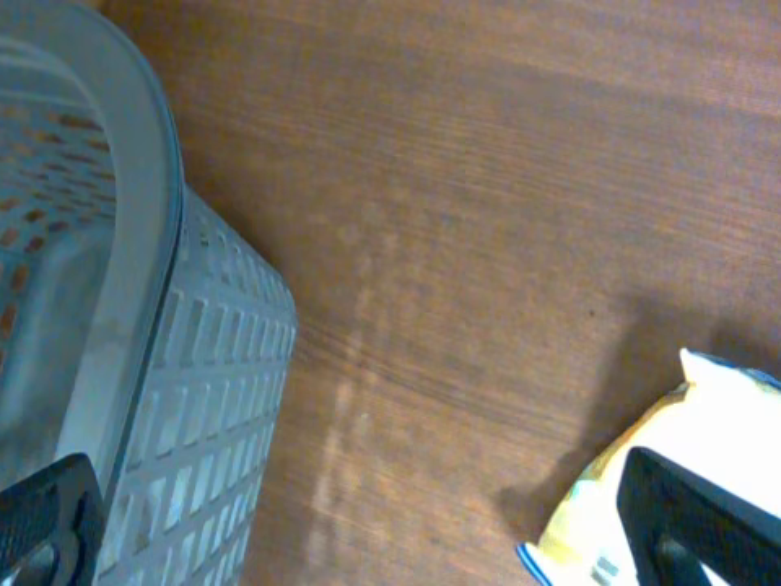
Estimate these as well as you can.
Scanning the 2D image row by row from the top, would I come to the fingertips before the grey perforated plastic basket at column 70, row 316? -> no
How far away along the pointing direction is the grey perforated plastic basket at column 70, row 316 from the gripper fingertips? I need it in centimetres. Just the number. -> 31.2
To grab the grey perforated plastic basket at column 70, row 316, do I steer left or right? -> left
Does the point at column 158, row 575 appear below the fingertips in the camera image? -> yes
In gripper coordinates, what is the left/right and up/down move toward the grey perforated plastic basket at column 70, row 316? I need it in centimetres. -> left 24.3, down 13.6
